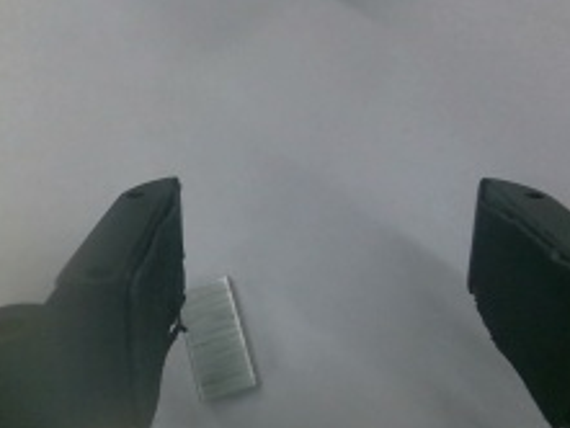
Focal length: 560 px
How far apart are point <553, 78> and point <205, 117> in real space, point to point? In cm, please.

9.0

Say the depth of point <326, 117>. In cm, please.

14.3

Guess how far point <493, 24> is from the lens. In cm, please.

14.7

how far away is point <101, 313> from point <493, 24>
In cm, please.

12.8

